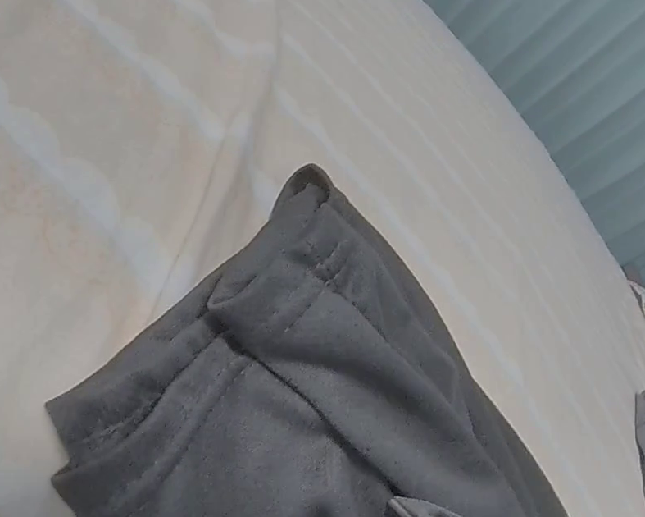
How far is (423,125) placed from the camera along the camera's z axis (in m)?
0.402

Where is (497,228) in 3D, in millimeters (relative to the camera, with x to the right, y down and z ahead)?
(165, -29, 409)

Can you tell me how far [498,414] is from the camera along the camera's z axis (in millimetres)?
227

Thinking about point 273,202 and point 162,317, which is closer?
point 162,317

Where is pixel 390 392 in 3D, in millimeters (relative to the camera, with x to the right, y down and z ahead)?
(25, 46, 147)

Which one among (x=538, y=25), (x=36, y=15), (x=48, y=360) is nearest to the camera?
(x=48, y=360)

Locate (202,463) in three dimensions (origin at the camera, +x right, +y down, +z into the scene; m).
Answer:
(-0.029, 0.053, 0.099)

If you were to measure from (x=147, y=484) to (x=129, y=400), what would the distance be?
0.86 inches

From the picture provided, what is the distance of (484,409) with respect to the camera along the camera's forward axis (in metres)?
0.213

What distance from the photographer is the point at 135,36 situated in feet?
0.600

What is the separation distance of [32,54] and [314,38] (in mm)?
244

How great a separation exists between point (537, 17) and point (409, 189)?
146.5 cm

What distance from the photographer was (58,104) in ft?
0.432

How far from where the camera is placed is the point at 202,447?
0.101 meters

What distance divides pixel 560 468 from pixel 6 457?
35.0cm

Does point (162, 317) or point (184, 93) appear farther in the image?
point (184, 93)

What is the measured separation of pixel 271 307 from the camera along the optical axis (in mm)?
132

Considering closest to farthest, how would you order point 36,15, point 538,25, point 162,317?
point 162,317 → point 36,15 → point 538,25

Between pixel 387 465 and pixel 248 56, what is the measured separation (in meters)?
0.222

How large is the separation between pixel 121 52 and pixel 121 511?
0.185m

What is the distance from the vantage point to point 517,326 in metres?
0.332

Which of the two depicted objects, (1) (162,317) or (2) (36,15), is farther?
(2) (36,15)

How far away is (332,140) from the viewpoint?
0.256 metres
